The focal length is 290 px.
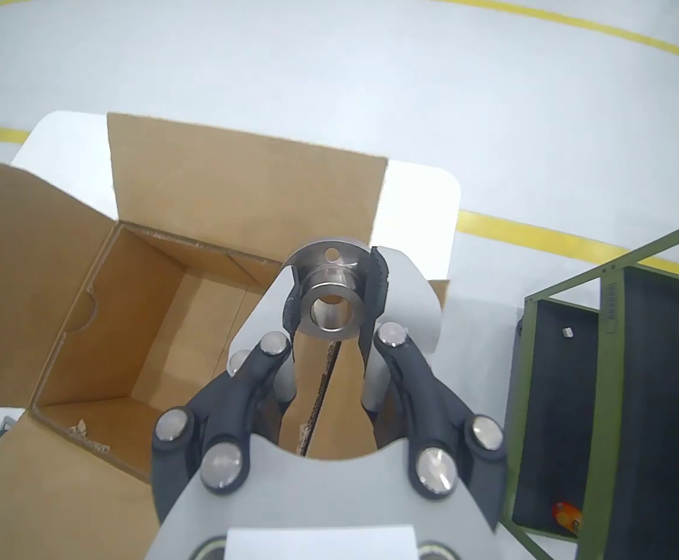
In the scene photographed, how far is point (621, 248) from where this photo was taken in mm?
1084

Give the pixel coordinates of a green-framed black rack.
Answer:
[618, 386]

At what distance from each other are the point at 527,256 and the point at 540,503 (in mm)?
802

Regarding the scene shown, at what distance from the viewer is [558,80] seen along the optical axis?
1.326 m

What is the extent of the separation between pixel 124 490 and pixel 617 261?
0.898 meters

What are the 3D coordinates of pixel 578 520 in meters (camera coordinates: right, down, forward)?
(0.597, 0.602, 0.655)

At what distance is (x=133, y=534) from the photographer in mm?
218

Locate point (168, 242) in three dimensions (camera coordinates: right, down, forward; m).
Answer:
(-0.217, -0.045, 0.349)

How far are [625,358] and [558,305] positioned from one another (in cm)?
35.6

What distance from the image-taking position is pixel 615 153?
1210mm

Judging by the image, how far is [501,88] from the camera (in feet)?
4.348

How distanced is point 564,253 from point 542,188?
0.296 meters

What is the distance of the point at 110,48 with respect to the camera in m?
1.589

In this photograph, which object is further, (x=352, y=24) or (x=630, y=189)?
(x=352, y=24)

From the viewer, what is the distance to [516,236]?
111.6 cm

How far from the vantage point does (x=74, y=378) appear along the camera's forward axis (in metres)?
0.325

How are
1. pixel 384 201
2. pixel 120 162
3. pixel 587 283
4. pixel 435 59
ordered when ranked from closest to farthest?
pixel 120 162 → pixel 384 201 → pixel 587 283 → pixel 435 59

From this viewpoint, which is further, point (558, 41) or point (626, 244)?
point (558, 41)

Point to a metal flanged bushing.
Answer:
[327,312]
